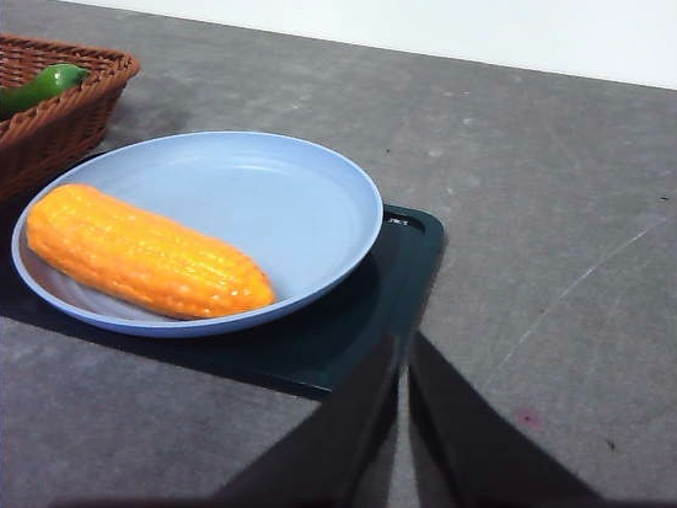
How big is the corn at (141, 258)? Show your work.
True span ≈ 12.6 cm
Edges: (29, 211), (258, 307)
Span in pixels = sqrt((258 - 29)^2 + (307 - 211)^2) = 248 px
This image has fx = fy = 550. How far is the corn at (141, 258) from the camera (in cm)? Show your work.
Distance from the camera = focal length * true span / span in pixels = 550 * 12.6 / 248 = 27.9 cm
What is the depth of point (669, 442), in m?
0.245
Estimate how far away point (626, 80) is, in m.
0.648
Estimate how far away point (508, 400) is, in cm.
25.7
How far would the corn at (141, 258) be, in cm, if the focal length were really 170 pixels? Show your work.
Distance from the camera = focal length * true span / span in pixels = 170 * 12.6 / 248 = 8.6 cm
